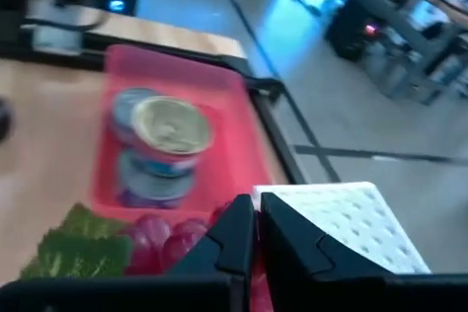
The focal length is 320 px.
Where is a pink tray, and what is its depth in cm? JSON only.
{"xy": [207, 85], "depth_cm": 49.7}
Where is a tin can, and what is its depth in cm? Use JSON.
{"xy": [132, 95], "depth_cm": 41.7}
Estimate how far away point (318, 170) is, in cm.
193.3
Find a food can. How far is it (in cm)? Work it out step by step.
Position in the image: (170, 124)
Opposite edges: (171, 98), (171, 176)
Apparent size = 176 − 98 = 78 px
True size ≈ 8.9 cm
Distance = focal length × true size ÷ apparent size = 320 × 8.9 ÷ 78 = 36.5 cm
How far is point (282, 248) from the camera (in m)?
0.076
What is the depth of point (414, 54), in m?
3.073
